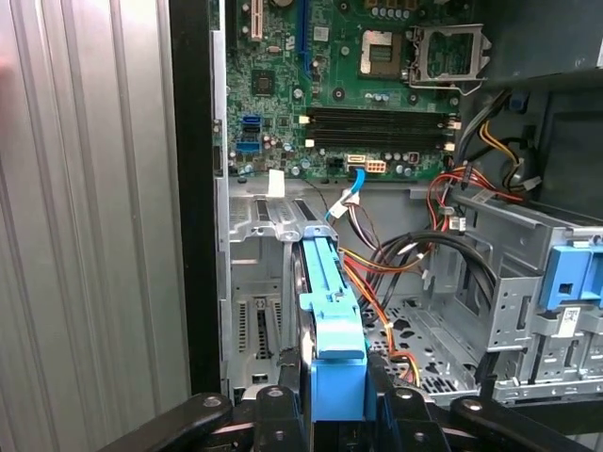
- What's nearer the camera in this picture, the point at x=139, y=64 or the point at x=202, y=279?
- the point at x=202, y=279
- In this photo, does the disk at x=325, y=301 lie less than 0.1m from the point the shot was taken from? Yes or no?
- no
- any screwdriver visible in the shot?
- no, none visible
- From where this photo was taken, how far away is the point at x=153, y=183? [metres]
- roughly 0.370m
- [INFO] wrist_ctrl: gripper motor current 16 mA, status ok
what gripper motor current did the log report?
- 16 mA
- Could you check which is nearer to the camera, the point at x=203, y=185 or the point at x=35, y=248?
- the point at x=203, y=185
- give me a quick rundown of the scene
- Looking into a desktop computer with a green motherboard at the top and silver metal bays below. The black gripper at the bottom has a light blue plastic part between its jaws, with loose multicoloured cables to its right. A ridged light grey panel fills the left side.
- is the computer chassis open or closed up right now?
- open, internals exposed
